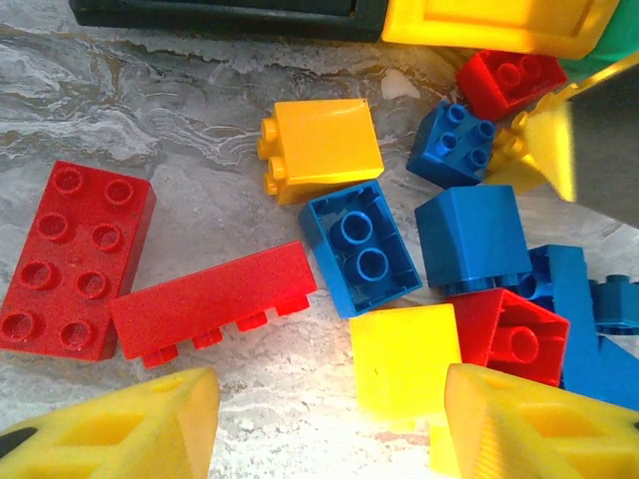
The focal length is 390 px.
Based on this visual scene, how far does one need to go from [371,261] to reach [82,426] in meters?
0.114

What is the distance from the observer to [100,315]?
0.127 m

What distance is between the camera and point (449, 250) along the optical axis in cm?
16.3

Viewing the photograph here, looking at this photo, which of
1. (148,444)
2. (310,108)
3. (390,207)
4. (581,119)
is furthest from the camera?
(390,207)

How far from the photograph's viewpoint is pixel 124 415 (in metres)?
0.070

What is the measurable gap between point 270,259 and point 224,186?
0.051m

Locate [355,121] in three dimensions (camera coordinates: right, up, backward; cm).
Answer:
(1.2, 4.7, -15.5)

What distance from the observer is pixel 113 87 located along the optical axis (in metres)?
0.164

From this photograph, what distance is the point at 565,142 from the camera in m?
0.128

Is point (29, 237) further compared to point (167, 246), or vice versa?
point (167, 246)

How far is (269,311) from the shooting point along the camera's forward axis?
161 millimetres

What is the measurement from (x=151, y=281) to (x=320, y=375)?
0.077 m

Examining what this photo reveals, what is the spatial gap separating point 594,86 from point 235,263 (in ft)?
0.403

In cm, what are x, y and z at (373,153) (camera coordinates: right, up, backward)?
(1.9, 3.4, -15.4)

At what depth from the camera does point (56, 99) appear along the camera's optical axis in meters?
0.157

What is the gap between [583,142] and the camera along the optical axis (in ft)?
0.406

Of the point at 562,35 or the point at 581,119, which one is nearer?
the point at 581,119
